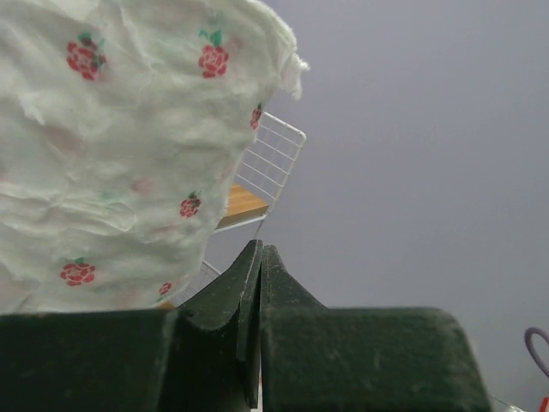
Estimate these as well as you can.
Operator: Which lies at the greater depth: the spot at (360, 281) or the spot at (485, 113)?
Robot: spot at (360, 281)
Operator: What distance is the spot at (390, 122) from the camera at in cm? Number only.
Robot: 45.2
Operator: What distance is the spot at (341, 269) from the camera at in cm? Number only.
Robot: 57.0
Operator: Find the depth of the spot at (163, 103). (in cm) Number only.
Robot: 8.8
